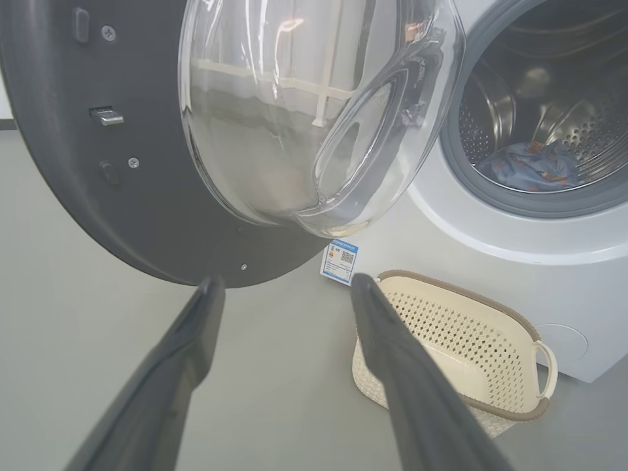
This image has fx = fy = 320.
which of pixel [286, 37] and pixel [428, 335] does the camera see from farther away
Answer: pixel [428, 335]
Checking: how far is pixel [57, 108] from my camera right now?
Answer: 14.9 cm
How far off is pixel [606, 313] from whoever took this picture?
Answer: 51.6 cm
